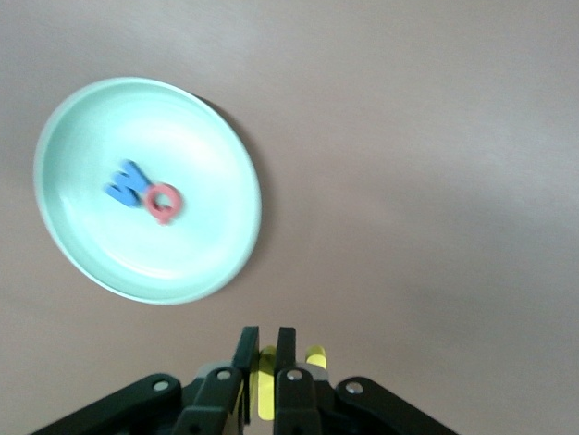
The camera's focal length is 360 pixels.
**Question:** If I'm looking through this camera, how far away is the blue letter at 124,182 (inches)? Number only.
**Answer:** 12.8

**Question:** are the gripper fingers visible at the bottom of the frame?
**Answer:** Yes, the black gripper fingers are visible at the bottom.

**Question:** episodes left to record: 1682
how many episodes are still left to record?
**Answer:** There are 1682 episodes left to record.

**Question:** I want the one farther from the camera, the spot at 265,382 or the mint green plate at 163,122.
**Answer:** mint green plate

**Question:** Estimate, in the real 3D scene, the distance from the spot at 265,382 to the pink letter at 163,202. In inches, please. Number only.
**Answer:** 9.1

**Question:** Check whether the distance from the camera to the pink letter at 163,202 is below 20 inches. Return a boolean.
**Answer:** true

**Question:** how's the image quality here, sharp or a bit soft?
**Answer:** It's a bit soft and grainy, with muted lighting.

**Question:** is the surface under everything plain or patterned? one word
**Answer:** Plain

